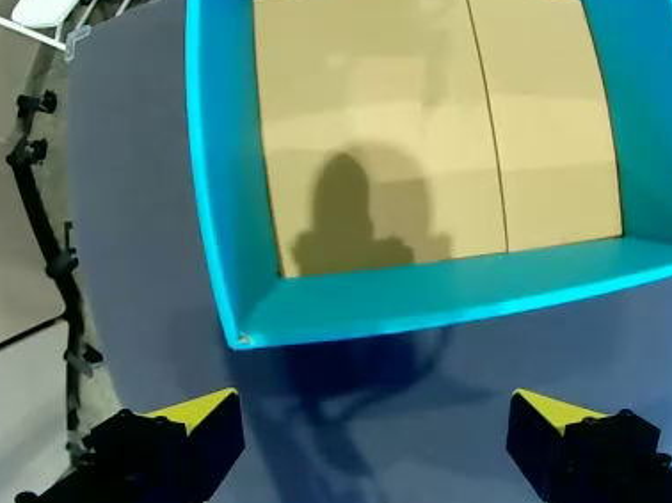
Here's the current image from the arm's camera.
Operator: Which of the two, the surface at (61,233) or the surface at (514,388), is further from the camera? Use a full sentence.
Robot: Looking at the surface at (61,233) and the surface at (514,388), the one further back is the surface at (61,233).
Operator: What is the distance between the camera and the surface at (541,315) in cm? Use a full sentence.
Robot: The camera sees the surface at (541,315) at a depth of 34 cm.
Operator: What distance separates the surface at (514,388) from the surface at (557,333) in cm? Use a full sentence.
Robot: As the crow flies, the surface at (514,388) to the surface at (557,333) is 8 cm.
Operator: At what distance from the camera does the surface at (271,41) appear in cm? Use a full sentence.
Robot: The depth of the surface at (271,41) is 31 cm.
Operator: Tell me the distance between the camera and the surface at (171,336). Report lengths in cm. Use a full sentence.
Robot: The scene depth at the surface at (171,336) is 36 cm.
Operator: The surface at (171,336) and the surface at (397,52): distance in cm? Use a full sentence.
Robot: The distance separating the surface at (171,336) and the surface at (397,52) is roughly 36 cm.
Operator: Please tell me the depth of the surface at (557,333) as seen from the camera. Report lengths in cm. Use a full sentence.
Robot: The range from the camera to the surface at (557,333) is 34 cm.
